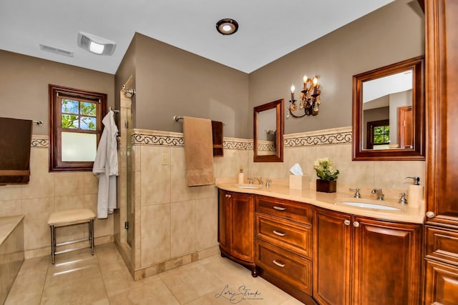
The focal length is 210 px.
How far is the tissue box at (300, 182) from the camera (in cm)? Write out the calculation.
Edge pixels: (288, 182), (309, 182)
Physical size ≈ 20.8 cm
Size in the image = 309 - 288 = 21 px
Depth = focal length · physical size / size in the image = 210 · 20.8 / 21 = 208.0 cm
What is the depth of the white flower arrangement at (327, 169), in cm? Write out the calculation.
Edge pixels: (313, 169), (338, 169)
Physical size ≈ 22.3 cm
Size in the image = 338 - 313 = 25 px
Depth = focal length · physical size / size in the image = 210 · 22.3 / 25 = 187.3 cm
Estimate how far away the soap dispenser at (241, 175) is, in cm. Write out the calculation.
Edge pixels: (241, 167), (241, 184)
Physical size ≈ 22.2 cm
Size in the image = 184 - 167 = 17 px
Depth = focal length · physical size / size in the image = 210 · 22.2 / 17 = 274.2 cm
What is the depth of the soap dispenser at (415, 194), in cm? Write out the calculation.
Edge pixels: (414, 176), (415, 208)
Physical size ≈ 21.7 cm
Size in the image = √((415 - 414)² + (208 - 176)²) = 32 px
Depth = focal length · physical size / size in the image = 210 · 21.7 / 32 = 142.4 cm
